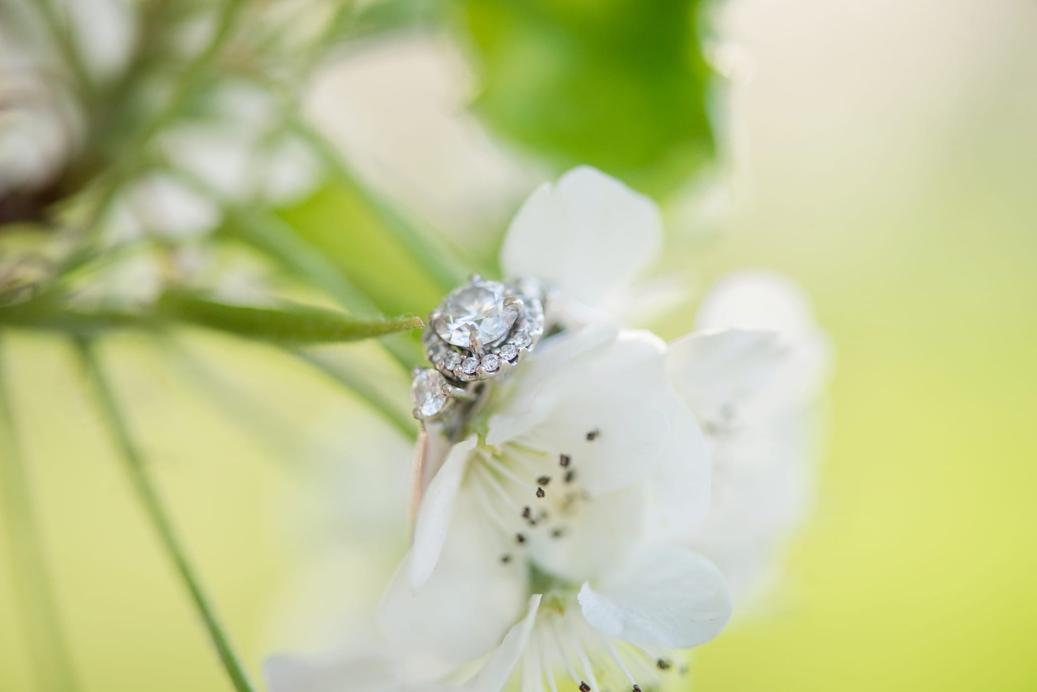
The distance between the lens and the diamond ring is 10 centimeters.
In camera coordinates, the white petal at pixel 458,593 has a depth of 11 centimeters.
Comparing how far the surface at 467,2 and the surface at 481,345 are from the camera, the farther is the surface at 467,2.
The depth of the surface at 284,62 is 14 centimeters.
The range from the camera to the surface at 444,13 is 15 centimeters.
